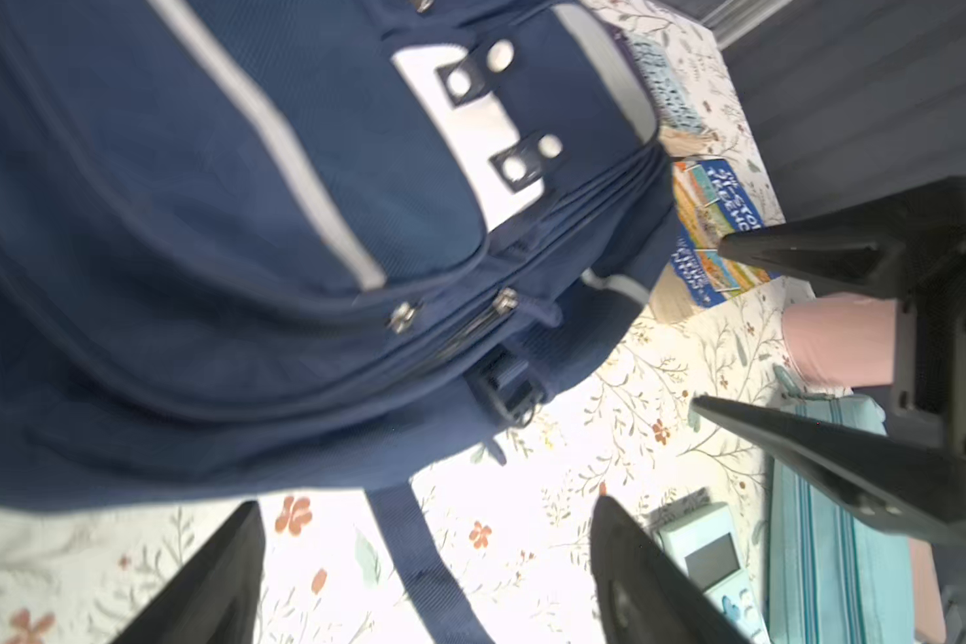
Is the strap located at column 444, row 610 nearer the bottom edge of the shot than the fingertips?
yes

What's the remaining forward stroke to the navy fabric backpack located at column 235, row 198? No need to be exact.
approximately 8 cm

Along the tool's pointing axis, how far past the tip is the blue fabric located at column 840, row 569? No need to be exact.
approximately 13 cm

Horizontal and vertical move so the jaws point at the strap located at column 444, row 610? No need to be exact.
right by 1 cm; down by 15 cm

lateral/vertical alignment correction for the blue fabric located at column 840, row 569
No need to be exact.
right by 31 cm; down by 24 cm

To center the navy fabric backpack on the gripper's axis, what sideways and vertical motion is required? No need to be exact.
left by 6 cm; up by 4 cm

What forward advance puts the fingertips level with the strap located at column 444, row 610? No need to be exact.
approximately 7 cm

